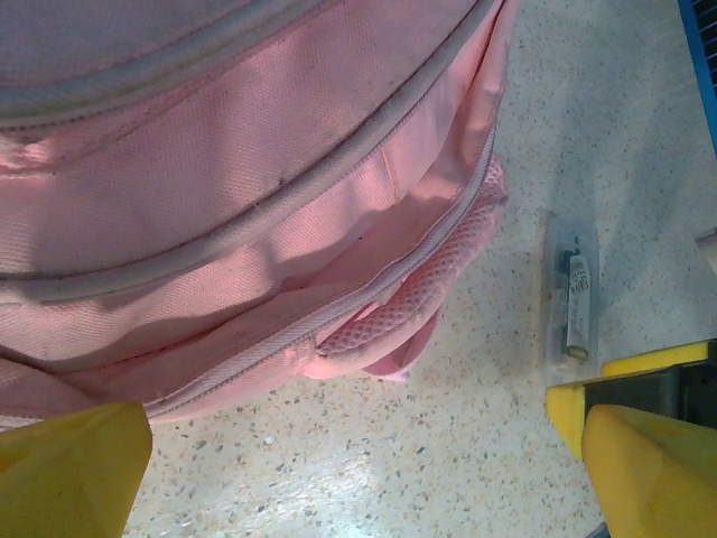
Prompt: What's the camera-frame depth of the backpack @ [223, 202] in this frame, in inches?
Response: The depth is 4.1 in.

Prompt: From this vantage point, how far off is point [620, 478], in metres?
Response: Point [620, 478] sits about 0.081 m away.

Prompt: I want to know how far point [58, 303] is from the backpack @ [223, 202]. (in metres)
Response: That's roughly 0.044 m.

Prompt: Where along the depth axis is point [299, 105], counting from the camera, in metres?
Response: About 0.109 m.

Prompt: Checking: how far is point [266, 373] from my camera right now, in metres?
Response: It's roughly 0.144 m from the lens.

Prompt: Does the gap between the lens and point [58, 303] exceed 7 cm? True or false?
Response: true

